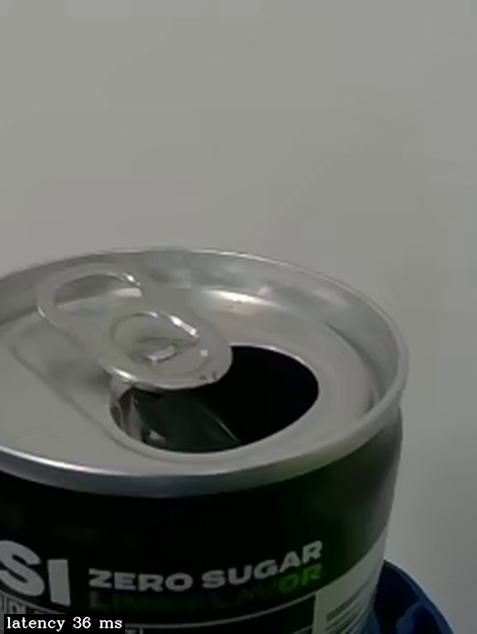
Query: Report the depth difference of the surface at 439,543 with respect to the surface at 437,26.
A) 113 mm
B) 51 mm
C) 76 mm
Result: B)
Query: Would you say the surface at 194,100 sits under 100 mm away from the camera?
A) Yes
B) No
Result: B)
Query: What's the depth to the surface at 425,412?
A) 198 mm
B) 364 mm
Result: A)
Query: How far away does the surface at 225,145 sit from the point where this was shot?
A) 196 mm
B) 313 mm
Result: A)
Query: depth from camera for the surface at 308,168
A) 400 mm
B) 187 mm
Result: B)
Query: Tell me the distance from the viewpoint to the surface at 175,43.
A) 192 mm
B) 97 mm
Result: A)
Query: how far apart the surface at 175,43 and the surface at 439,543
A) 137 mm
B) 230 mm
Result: A)
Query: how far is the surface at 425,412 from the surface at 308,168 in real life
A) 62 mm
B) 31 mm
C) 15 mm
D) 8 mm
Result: A)
